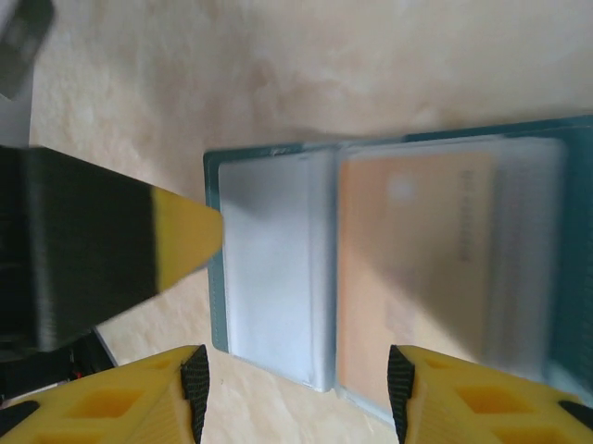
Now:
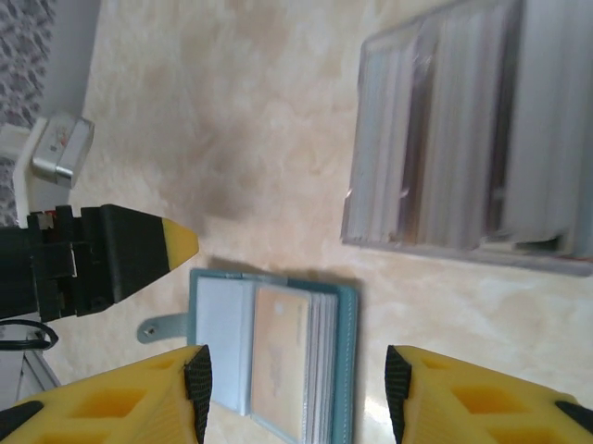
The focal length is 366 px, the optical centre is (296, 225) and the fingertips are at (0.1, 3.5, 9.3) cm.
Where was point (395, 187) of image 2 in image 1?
out of view
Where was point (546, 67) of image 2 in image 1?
out of view
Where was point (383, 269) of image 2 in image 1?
out of view
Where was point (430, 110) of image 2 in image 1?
out of view
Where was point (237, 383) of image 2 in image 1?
[308, 337]
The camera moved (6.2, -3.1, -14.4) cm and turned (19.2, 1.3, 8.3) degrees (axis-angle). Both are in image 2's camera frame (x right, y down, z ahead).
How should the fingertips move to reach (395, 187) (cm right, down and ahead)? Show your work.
Match in image 1: out of view, so can't triangulate
Depth by eye ≈ 15.1 cm
Right of the camera = (x − centre x) × depth ÷ focal length = (395 − 296) × 15.1 ÷ 366 = 4.1 cm
Down from the camera = (y − centre y) × depth ÷ focal length = (187 − 225) × 15.1 ÷ 366 = -1.6 cm
From the fingertips = (right, down, depth) − fingertips = (4.1, -1.6, 15.1) − (0.1, 3.5, 9.3) = (4.0, -5.1, 5.8) cm
Is that point where the fingertips would close? no
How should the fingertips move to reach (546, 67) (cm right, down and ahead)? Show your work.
Match in image 1: out of view, so can't triangulate
Depth by eye ≈ 10.0 cm
Right of the camera = (x − centre x) × depth ÷ focal length = (546 − 296) × 10.0 ÷ 366 = 6.8 cm
Down from the camera = (y − centre y) × depth ÷ focal length = (67 − 225) × 10.0 ÷ 366 = -4.3 cm
From the fingertips = (right, down, depth) − fingertips = (6.8, -4.3, 10.0) − (0.1, 3.5, 9.3) = (6.7, -7.8, 0.7) cm
Is that point where the fingertips would close? no
